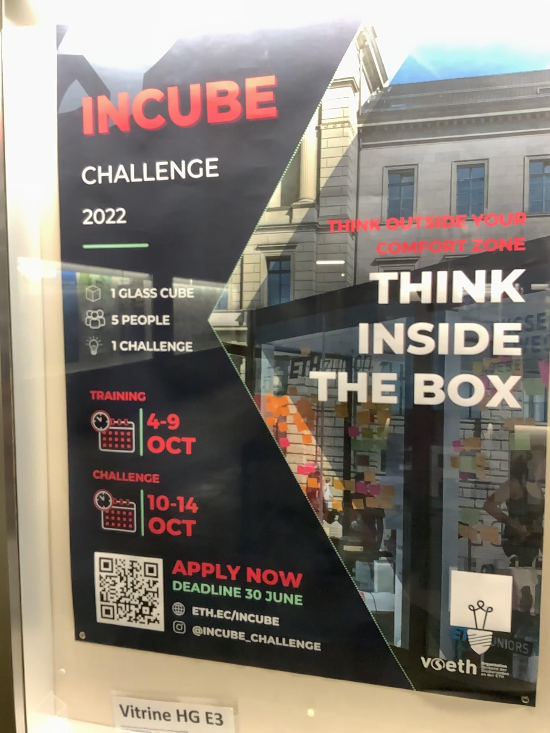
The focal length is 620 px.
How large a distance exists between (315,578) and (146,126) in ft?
2.77

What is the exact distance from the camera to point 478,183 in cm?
95

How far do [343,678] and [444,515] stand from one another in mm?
348

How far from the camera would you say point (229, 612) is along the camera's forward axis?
3.66 ft

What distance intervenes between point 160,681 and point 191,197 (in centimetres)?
90

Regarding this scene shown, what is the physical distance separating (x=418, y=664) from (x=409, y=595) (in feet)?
0.39

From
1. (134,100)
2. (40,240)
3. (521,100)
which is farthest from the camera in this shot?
(40,240)

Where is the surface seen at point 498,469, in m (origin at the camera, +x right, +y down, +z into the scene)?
(0.36, 0.18, 0.98)

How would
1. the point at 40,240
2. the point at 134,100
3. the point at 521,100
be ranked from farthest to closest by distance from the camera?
1. the point at 40,240
2. the point at 134,100
3. the point at 521,100

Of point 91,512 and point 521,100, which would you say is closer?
point 521,100

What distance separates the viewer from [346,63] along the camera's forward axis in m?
0.97

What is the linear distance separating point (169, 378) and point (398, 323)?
16.4 inches

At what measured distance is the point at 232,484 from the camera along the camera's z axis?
110 centimetres

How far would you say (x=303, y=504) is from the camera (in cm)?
106

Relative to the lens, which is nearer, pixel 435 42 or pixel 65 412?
pixel 435 42

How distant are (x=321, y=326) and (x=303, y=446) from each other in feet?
0.68

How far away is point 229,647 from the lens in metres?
1.12

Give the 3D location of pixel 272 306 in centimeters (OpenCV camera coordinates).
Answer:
(0, -9, 105)

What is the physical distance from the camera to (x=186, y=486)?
44.1 inches

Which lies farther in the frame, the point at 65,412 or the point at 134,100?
the point at 65,412

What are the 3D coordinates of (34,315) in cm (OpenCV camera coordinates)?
(-45, -8, 115)

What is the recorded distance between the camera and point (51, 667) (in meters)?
1.22

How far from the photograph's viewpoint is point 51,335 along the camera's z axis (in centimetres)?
117
